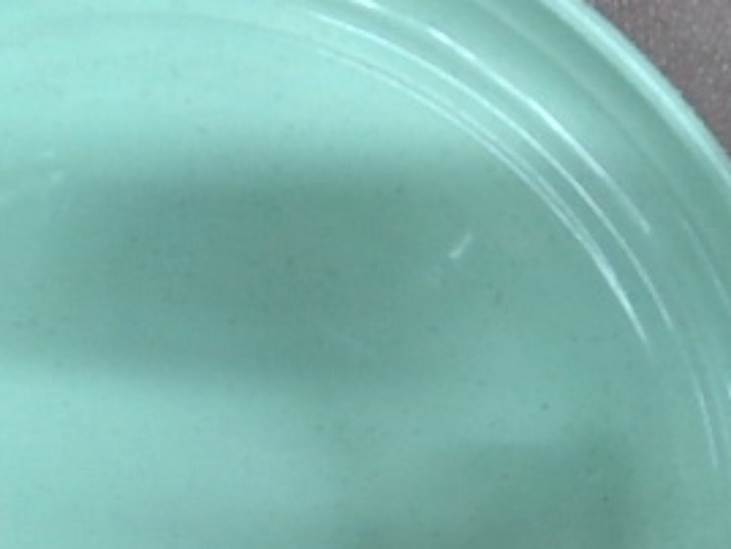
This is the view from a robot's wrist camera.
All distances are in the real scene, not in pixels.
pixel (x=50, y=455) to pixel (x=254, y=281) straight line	4 cm
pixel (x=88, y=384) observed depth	17 cm
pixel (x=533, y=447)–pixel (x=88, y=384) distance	7 cm
